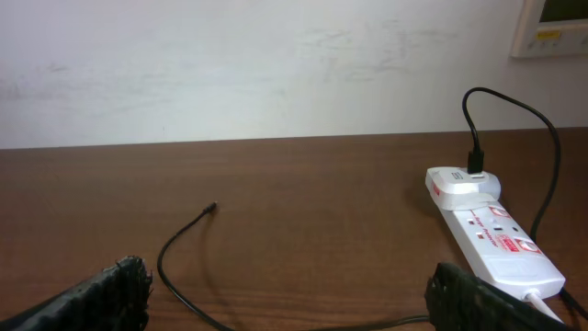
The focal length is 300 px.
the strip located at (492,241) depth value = 0.296 m
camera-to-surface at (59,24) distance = 0.561 m
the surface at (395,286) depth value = 0.290 m
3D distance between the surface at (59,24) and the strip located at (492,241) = 0.775 m
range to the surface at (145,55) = 0.576 m
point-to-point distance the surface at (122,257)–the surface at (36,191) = 0.298 m
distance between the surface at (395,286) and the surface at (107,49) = 0.641 m
